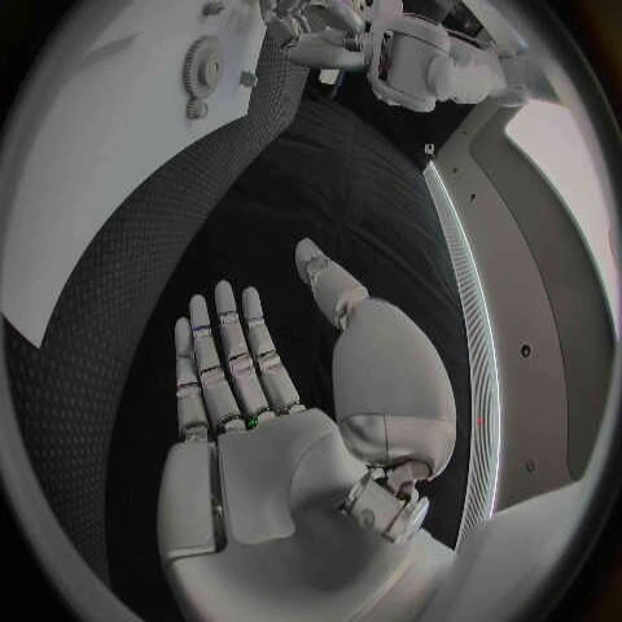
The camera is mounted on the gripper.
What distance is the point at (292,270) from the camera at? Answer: about 64.3 cm
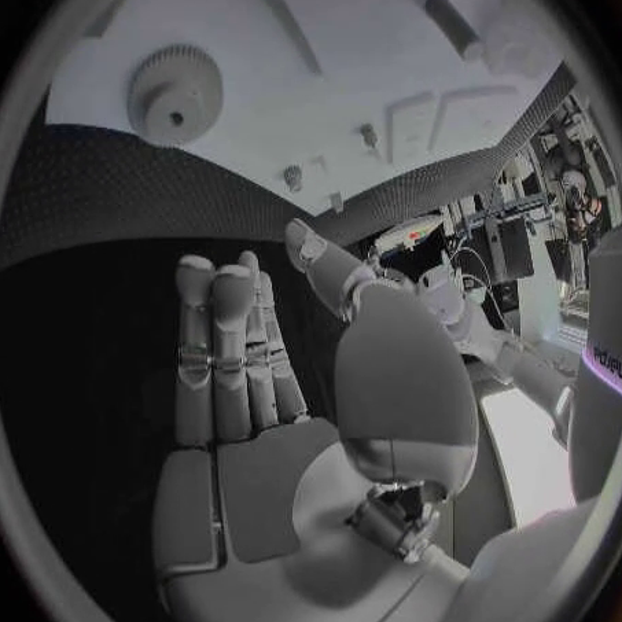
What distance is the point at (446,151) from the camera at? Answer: about 20.6 cm
